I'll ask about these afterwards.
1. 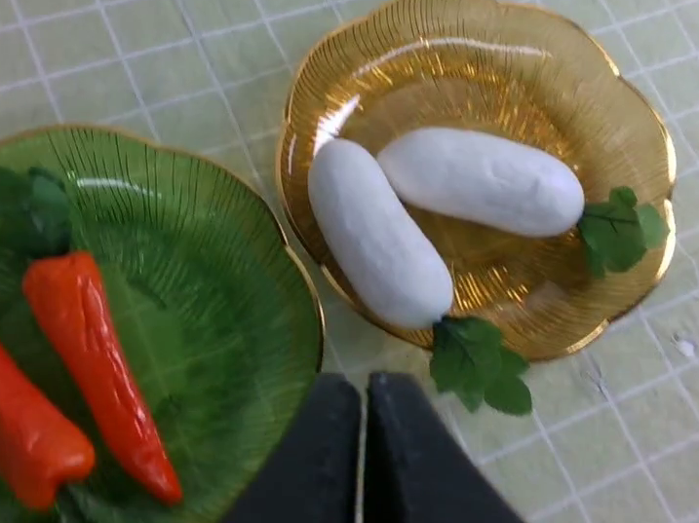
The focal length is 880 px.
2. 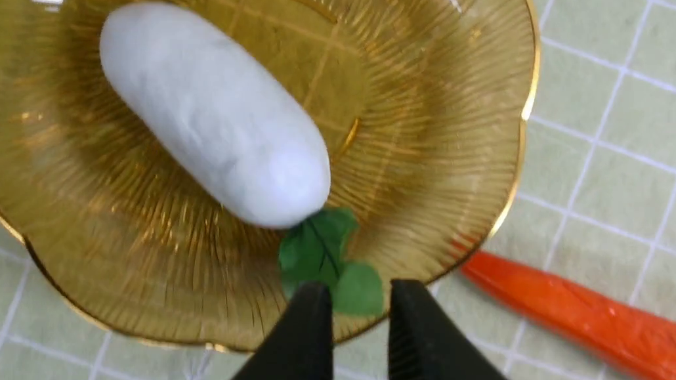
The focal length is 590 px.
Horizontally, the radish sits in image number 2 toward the left.
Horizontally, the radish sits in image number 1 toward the right.
